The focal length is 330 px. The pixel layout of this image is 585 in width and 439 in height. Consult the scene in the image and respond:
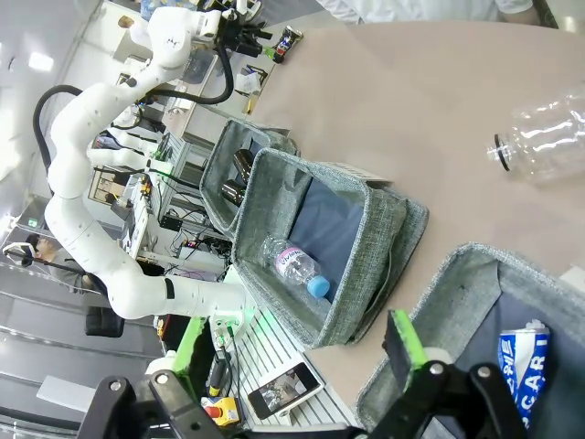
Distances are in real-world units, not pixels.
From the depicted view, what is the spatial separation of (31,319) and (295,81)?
12.589 ft

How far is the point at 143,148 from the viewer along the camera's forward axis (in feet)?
7.377

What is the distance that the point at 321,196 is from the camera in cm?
57.4

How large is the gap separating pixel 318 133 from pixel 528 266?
1.648 ft

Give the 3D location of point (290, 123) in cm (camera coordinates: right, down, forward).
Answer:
(-0.6, -24.0, 74.2)

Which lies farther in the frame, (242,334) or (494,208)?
(242,334)

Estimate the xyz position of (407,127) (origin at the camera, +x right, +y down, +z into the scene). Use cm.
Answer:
(17.3, -14.9, 46.3)

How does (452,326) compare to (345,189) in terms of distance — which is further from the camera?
(345,189)

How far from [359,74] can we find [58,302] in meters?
4.100

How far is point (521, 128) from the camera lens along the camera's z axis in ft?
1.026

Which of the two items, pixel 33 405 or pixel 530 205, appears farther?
pixel 33 405

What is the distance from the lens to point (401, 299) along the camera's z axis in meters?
0.402

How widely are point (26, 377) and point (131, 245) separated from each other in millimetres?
1982

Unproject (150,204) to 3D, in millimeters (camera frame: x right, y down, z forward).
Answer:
(-1088, -166, 2356)

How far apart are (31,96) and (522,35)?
193.44 inches

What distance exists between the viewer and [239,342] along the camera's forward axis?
0.923 metres

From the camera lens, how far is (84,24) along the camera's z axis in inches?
133.63

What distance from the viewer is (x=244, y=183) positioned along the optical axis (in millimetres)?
836

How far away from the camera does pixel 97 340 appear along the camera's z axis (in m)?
3.157

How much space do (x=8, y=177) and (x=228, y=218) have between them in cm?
447.5

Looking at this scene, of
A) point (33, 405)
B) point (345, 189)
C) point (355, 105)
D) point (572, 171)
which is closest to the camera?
point (572, 171)

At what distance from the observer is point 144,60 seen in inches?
167.31

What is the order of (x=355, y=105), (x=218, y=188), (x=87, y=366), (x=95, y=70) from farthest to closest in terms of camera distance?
(x=95, y=70) > (x=87, y=366) > (x=218, y=188) > (x=355, y=105)
